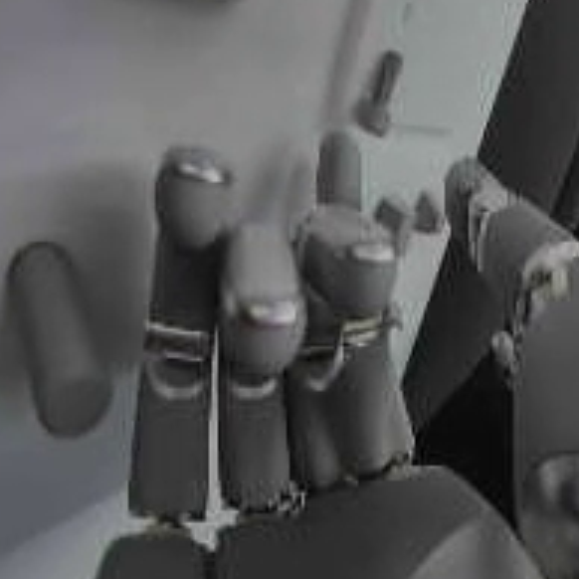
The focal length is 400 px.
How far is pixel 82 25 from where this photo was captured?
3.39 inches

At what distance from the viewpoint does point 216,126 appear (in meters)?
0.13

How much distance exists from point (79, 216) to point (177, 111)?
0.04 metres

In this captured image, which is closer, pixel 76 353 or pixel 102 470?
pixel 76 353

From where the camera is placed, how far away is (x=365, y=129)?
6.43 inches

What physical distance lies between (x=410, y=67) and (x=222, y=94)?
90 mm

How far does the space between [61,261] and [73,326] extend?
0.068ft

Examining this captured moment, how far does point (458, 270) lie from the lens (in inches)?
13.19

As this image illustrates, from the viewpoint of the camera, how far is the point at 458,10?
162mm

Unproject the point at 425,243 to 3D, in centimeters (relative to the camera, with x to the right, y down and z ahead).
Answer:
(9.2, -2.5, 26.0)

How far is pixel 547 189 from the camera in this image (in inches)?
17.65

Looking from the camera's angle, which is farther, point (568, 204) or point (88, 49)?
point (568, 204)

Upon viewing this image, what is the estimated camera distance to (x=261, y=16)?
11.5cm

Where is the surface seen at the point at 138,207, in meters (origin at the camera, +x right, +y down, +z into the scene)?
(-0.047, -0.019, 0.122)

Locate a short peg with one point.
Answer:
[61,338]

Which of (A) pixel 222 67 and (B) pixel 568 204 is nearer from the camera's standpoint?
(A) pixel 222 67

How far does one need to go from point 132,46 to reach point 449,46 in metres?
0.15

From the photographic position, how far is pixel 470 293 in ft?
1.28
